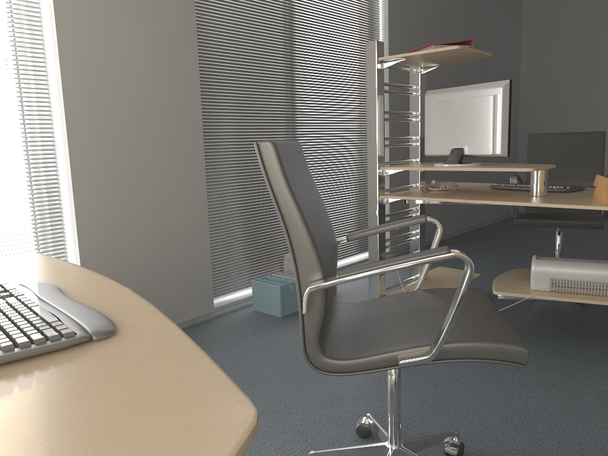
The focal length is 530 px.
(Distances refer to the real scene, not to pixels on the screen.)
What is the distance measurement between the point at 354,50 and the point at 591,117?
364 centimetres

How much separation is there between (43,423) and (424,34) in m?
4.90

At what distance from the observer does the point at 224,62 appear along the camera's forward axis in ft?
10.6

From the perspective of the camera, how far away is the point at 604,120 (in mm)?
6171

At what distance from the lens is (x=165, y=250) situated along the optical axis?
116 inches

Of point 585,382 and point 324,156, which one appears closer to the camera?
point 585,382

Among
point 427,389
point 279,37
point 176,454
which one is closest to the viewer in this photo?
point 176,454

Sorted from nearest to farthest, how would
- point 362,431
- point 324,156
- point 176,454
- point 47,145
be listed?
point 176,454 → point 362,431 → point 47,145 → point 324,156

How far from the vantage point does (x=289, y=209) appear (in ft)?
4.20

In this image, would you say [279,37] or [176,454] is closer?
[176,454]

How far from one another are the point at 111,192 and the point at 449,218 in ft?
12.5

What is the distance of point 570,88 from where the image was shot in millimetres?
6361

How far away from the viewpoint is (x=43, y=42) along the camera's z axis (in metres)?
2.50

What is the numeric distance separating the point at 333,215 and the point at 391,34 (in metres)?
1.64

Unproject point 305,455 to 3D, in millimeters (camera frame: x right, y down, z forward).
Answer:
(5, 765, 1770)

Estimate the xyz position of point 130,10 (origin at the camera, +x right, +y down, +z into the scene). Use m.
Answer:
(-0.88, -1.10, 2.67)

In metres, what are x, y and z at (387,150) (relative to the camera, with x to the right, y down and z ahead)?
(0.73, -0.67, 4.58)

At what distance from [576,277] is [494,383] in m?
0.68

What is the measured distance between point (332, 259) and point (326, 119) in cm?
266

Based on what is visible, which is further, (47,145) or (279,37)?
(279,37)

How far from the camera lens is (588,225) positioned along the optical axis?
307 centimetres

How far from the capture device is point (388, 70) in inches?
176

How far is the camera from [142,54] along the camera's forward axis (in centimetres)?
273
